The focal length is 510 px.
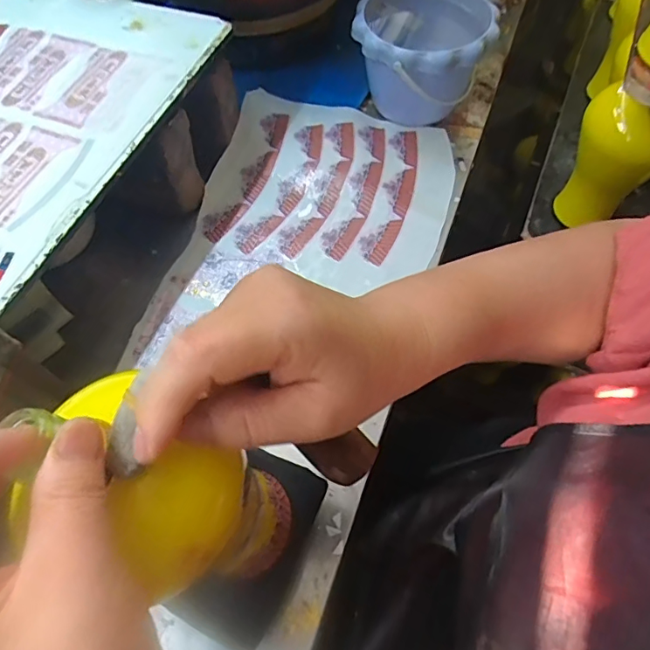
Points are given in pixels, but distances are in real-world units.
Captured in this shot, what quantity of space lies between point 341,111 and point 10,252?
16.69 inches

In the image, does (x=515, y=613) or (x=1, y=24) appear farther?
(x=1, y=24)

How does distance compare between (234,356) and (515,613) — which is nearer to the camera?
(234,356)

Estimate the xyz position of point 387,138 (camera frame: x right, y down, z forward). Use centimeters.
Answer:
(7.8, -23.4, 63.0)

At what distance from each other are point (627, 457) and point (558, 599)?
2.80 inches

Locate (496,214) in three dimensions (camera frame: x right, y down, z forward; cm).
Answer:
(38.1, -24.6, 112.2)

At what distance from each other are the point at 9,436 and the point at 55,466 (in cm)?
1.8

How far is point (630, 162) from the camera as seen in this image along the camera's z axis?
1.707ft

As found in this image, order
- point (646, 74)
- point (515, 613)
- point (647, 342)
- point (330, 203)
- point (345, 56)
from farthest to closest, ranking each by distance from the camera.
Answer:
point (345, 56) > point (330, 203) > point (646, 74) > point (647, 342) > point (515, 613)

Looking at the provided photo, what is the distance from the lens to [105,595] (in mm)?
157

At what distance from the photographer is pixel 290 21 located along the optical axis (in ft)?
1.987

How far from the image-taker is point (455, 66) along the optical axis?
531 millimetres

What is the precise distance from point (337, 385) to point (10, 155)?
1.332ft

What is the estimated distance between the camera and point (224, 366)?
175 millimetres

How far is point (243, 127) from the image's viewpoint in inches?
24.60

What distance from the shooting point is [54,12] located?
0.542m

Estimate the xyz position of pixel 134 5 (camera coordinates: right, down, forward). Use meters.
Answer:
(-0.208, -0.349, 0.543)

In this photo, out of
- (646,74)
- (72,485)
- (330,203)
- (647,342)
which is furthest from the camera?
(330,203)

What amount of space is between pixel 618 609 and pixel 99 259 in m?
0.516

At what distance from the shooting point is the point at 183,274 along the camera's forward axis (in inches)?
20.85

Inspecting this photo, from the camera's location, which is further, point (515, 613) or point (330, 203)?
point (330, 203)

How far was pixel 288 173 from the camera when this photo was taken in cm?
59.6

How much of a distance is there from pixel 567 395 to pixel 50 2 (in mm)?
656
